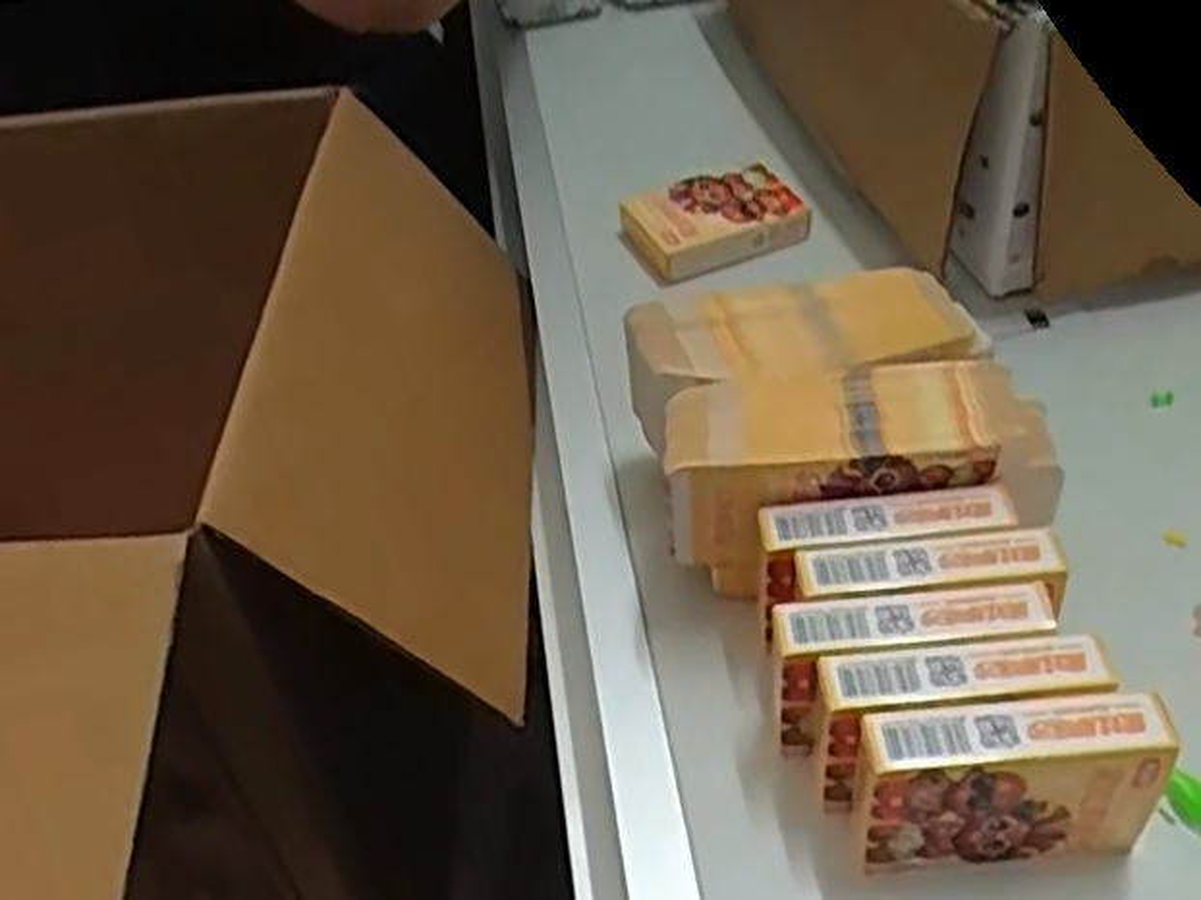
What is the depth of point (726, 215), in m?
0.645
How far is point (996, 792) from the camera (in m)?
0.356
